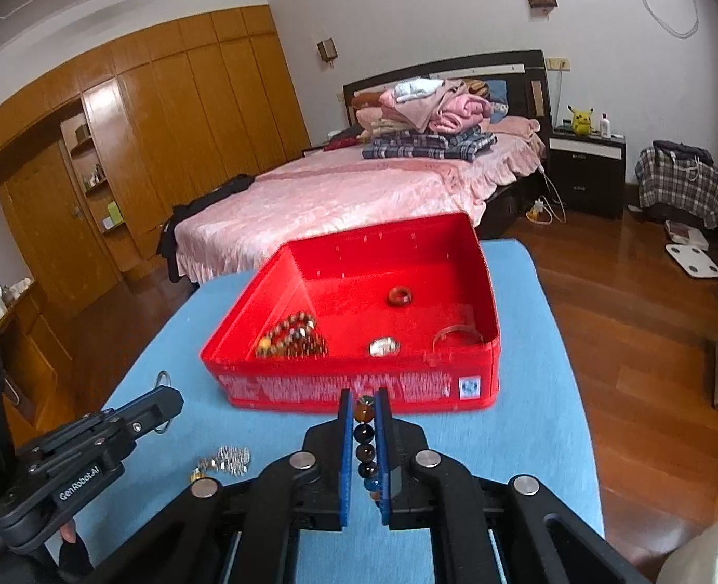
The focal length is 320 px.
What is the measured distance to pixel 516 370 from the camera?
0.776ft

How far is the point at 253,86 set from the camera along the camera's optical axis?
113.53 inches

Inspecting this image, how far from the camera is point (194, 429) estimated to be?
26.7cm

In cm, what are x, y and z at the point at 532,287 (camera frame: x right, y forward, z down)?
(19.5, 32.2, -0.8)

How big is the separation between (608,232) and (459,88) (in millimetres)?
1064

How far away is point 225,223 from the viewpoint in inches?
44.54

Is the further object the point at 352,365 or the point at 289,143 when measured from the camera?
the point at 289,143

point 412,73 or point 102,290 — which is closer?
point 412,73

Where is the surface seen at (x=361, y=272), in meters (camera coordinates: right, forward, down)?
(0.004, 0.430, -0.027)

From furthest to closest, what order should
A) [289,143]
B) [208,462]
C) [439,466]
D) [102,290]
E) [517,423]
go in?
1. [289,143]
2. [102,290]
3. [208,462]
4. [517,423]
5. [439,466]

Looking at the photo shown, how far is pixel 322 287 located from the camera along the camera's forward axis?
43.1cm

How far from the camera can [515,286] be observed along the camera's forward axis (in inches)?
13.11

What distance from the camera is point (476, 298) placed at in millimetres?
303

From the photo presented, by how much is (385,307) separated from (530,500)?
306 millimetres

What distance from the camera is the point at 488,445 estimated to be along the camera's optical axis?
0.622 feet

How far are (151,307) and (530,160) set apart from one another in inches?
107.80

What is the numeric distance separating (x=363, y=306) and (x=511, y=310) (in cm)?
16.5

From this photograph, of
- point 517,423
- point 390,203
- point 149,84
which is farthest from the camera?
point 149,84

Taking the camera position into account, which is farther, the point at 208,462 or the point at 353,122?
the point at 353,122

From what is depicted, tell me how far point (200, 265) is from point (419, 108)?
3.817 ft

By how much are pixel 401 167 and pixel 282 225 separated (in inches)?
23.12

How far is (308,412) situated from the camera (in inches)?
10.04

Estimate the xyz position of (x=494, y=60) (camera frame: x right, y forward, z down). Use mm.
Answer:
(928, 1643, -1642)
